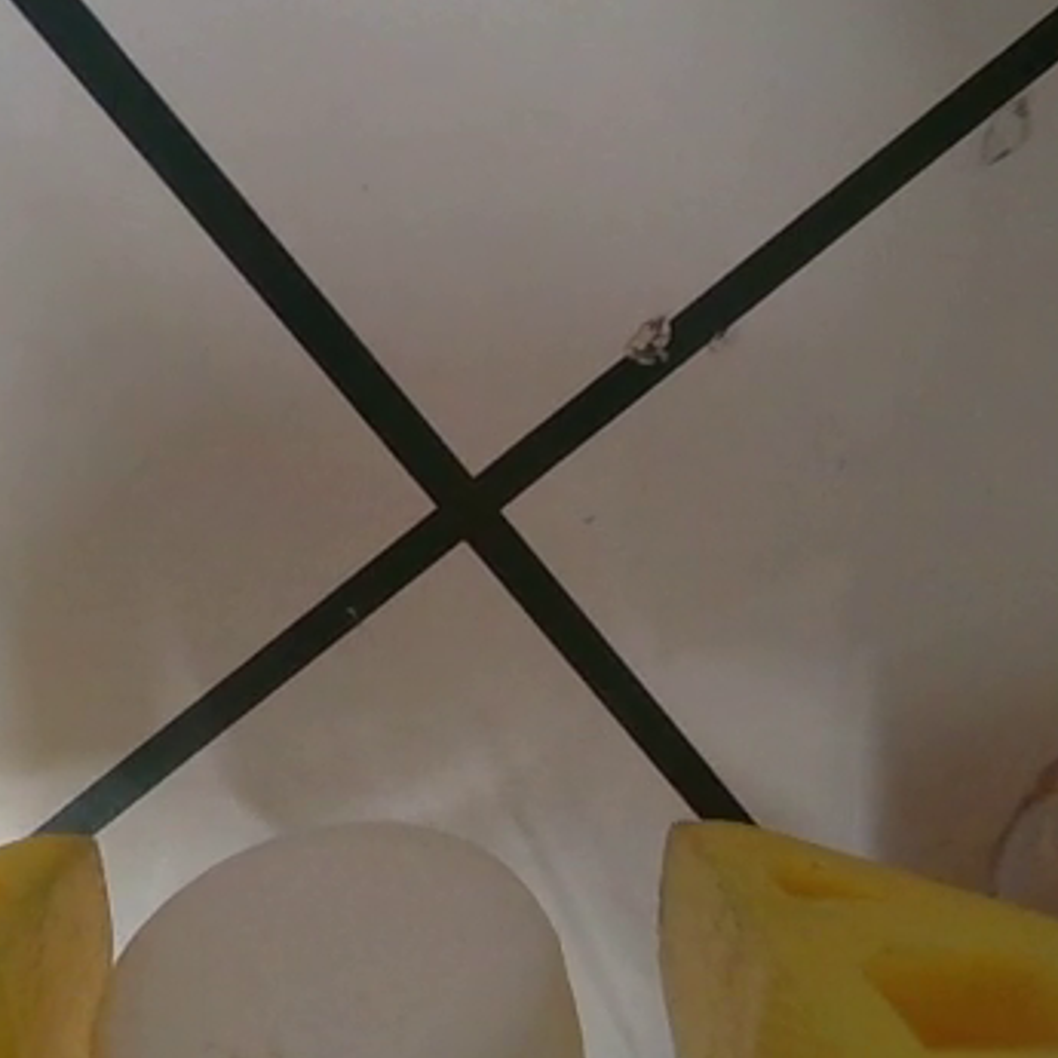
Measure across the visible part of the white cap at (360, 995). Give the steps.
Real size ≈ 3.1 cm
Edge pixels: (108, 995), (571, 995)
Size in pixels = 571 - 108 = 463 px
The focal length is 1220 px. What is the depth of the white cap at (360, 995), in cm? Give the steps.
Distance from the camera = focal length × real size / size in pixels = 1220 × 3.1 / 463 = 8.2 cm
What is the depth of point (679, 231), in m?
0.101
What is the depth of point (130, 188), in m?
0.093
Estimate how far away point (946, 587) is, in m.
0.115
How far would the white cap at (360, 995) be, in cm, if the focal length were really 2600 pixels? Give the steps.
Distance from the camera = focal length × real size / size in pixels = 2600 × 3.1 / 463 = 17.4 cm
